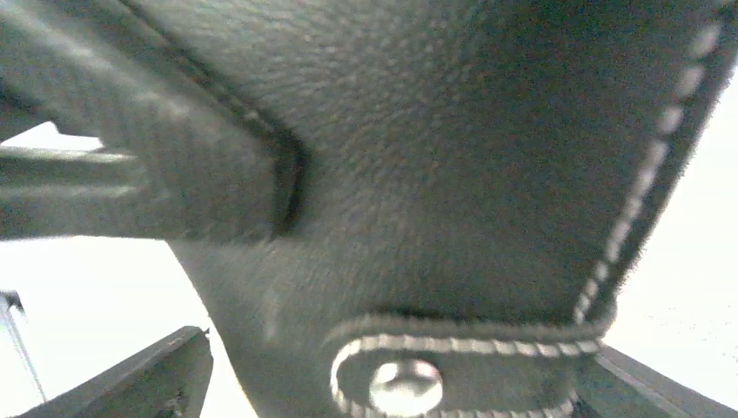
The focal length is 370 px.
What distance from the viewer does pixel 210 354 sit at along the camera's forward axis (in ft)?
0.315

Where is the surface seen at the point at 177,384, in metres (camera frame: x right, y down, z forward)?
(-0.043, 0.038, 0.081)

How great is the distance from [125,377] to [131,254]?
0.462 meters

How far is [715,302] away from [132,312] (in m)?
0.539

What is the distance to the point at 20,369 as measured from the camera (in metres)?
0.412

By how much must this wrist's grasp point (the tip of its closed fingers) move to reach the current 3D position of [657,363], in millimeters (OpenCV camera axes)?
(204, 75, 171)

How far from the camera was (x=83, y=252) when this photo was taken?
479 millimetres

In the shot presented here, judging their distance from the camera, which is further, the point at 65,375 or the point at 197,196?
the point at 65,375

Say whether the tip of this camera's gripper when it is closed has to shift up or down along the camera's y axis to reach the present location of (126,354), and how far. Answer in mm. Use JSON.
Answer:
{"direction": "down", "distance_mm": 114}

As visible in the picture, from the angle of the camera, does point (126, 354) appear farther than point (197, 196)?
Yes

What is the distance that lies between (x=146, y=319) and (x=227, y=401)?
14.3 cm

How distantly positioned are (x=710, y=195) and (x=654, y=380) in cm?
35.0

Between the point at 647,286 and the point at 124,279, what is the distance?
529mm

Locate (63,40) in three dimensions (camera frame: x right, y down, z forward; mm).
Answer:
(-34, -19, 41)

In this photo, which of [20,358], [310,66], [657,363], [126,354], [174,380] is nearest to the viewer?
[310,66]

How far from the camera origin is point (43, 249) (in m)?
0.504

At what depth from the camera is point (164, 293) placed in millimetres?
413

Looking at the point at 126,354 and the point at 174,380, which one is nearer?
the point at 174,380

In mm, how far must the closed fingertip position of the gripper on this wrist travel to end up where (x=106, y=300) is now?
459

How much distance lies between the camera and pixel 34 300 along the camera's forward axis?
18.10 inches

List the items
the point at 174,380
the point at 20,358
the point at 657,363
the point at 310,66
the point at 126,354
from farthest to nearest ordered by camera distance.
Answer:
the point at 20,358 → the point at 126,354 → the point at 657,363 → the point at 174,380 → the point at 310,66

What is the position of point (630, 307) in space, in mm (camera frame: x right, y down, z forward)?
(202, 74, 288)

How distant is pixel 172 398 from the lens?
8.2 cm

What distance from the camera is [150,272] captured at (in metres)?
0.433

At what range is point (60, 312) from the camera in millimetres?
438

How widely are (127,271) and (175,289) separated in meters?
0.082

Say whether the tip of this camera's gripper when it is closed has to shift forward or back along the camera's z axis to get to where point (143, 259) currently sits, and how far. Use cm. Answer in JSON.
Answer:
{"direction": "forward", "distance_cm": 35.1}
